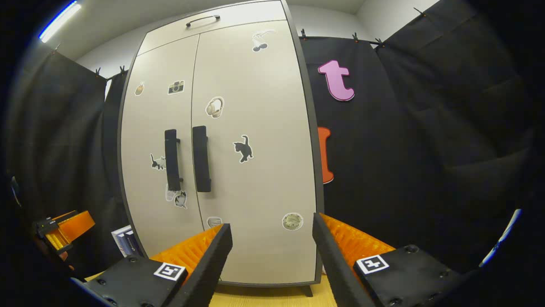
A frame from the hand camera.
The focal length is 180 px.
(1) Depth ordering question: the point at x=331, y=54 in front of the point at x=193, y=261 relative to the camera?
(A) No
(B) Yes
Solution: A
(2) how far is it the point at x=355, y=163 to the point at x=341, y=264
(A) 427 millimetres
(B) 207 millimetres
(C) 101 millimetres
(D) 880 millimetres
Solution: D
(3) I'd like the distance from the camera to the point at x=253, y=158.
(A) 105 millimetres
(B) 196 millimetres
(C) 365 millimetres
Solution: C
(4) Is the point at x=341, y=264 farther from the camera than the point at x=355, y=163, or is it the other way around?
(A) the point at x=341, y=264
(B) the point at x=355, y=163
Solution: B
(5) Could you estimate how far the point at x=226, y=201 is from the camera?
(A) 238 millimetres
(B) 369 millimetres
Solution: B
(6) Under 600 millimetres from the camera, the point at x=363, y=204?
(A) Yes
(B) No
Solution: B
